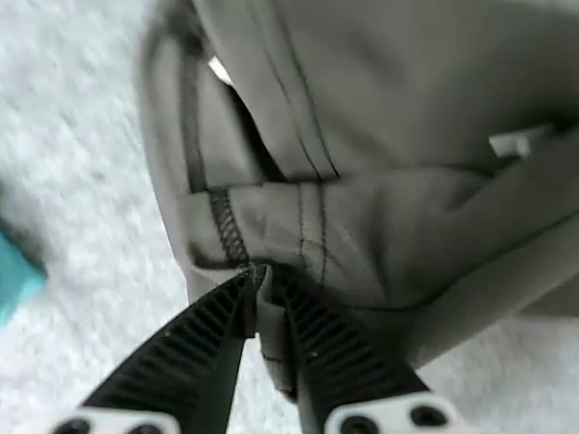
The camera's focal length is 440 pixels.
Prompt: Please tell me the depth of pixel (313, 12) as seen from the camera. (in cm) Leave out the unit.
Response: 12.4

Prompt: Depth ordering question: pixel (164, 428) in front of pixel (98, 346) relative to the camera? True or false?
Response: true

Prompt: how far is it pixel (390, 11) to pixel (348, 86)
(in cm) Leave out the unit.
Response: 2.4

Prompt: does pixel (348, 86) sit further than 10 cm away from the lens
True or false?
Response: true

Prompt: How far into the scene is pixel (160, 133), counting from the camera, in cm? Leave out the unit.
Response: 14.0

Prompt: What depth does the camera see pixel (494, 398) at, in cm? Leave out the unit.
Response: 23.4

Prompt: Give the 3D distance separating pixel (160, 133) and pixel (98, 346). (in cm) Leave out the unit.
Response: 11.7

